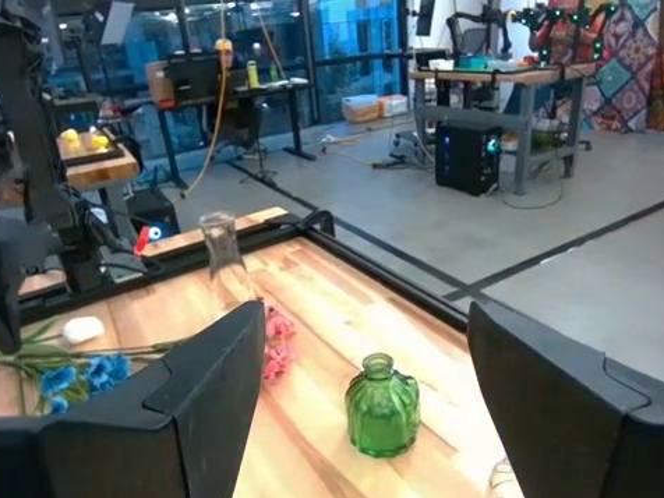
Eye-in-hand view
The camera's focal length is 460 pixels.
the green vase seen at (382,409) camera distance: 37 centimeters
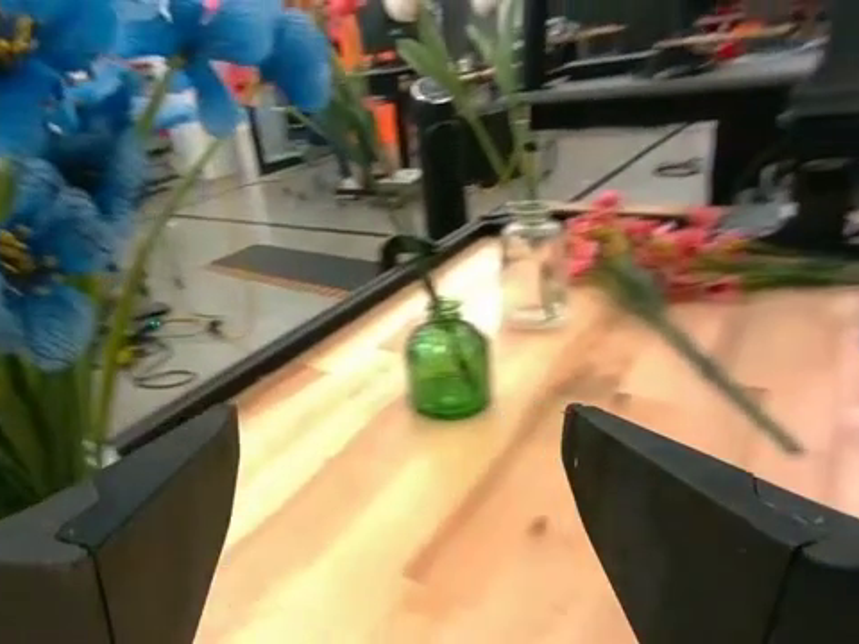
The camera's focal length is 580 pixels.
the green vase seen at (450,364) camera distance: 42 centimeters
